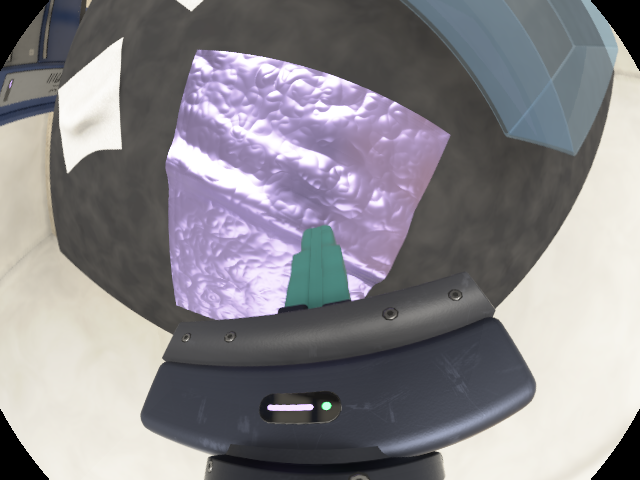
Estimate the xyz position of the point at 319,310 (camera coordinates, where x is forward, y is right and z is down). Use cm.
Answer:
(6.5, 0.0, 2.2)

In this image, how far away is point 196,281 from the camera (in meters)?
0.238

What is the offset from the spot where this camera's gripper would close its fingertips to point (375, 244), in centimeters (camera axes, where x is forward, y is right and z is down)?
(4.9, 5.3, 0.5)

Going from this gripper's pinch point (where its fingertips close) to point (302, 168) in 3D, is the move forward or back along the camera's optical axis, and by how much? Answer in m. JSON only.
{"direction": "forward", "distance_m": 0.019}

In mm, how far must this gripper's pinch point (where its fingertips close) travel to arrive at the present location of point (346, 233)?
50

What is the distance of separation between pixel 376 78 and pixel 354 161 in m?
0.075

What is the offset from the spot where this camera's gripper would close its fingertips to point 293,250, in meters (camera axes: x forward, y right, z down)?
(0.063, -0.026, 0.011)

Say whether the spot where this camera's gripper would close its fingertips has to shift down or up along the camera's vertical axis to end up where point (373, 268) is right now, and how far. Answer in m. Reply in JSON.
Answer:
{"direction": "down", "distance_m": 0.029}

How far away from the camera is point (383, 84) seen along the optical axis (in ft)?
0.460

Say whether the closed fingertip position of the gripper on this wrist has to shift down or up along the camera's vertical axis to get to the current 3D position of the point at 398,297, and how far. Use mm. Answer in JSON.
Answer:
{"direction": "down", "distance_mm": 18}

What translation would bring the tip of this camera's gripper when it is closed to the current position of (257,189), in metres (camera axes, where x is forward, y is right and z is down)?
(0.024, -0.053, -0.042)

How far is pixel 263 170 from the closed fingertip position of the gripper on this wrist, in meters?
0.078

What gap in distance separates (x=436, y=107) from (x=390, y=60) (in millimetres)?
57

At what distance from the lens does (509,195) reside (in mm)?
184

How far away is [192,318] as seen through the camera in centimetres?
27.5

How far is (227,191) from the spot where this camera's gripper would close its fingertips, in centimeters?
9.2

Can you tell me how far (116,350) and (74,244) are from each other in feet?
4.868

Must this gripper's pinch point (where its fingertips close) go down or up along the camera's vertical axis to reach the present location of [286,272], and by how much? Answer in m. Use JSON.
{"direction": "down", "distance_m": 0.035}

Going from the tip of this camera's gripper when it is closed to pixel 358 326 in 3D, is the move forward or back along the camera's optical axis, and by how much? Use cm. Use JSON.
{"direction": "back", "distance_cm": 9.7}

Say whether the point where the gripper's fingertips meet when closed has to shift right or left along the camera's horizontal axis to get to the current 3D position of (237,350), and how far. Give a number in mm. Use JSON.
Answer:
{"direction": "left", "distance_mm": 25}
